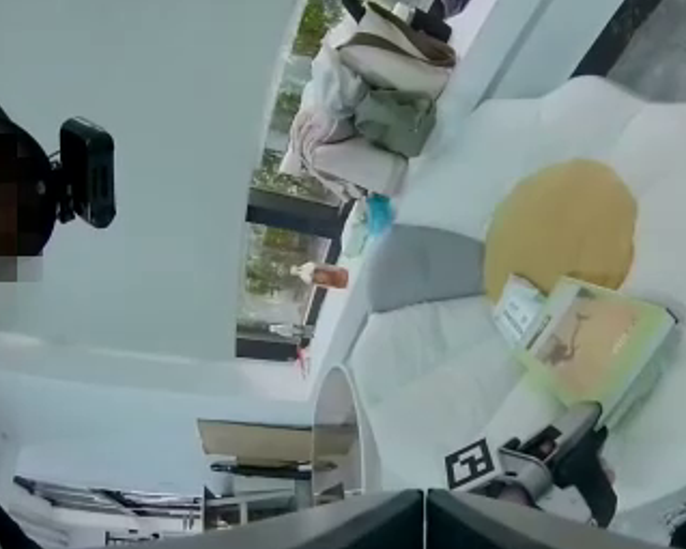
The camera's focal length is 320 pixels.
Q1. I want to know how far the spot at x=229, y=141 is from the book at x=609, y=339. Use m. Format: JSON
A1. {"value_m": 1.099}

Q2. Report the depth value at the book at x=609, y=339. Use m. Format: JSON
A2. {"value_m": 0.312}

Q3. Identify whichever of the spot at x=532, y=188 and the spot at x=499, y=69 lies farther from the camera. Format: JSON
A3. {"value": "spot at x=499, y=69"}

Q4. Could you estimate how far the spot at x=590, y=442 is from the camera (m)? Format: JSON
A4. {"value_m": 0.242}

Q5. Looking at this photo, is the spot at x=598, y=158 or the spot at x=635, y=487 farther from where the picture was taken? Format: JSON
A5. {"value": "spot at x=598, y=158"}

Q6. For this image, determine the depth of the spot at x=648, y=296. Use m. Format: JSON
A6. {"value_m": 0.300}

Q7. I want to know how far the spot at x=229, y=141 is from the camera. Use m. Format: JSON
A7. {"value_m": 1.018}

